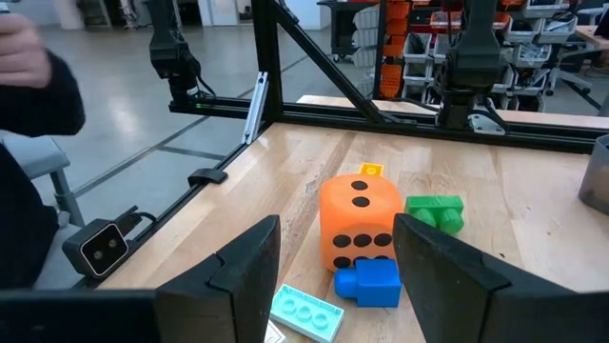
does the gripper need to shift right to line up with the green block at 436,210
yes
How far past the fingertips, in the pointing direction, is the green block at 436,210, in centimetres? Leave out the unit.
22.3
How much approach distance remains between the fingertips and the blue block at 368,284, in centimetres? Leave out the unit.
12.6
How much should the hand move in the plane at right angles to the fingers to point right at the blue block at 368,284, in centimetres? Leave out the unit. Positive means right and up.
+4.5, -13.4
